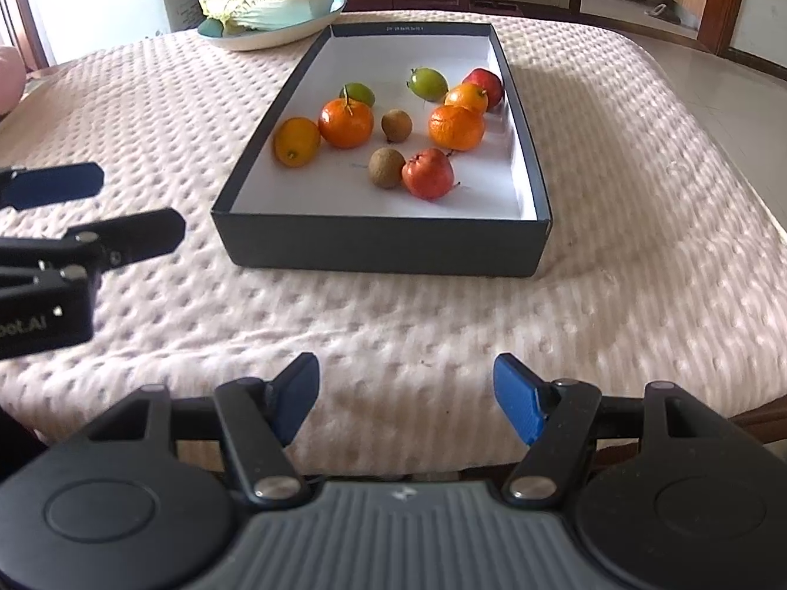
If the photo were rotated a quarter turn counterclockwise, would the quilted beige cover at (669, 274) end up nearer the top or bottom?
Top
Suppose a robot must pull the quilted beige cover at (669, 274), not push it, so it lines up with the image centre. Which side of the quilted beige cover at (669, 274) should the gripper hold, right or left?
Left
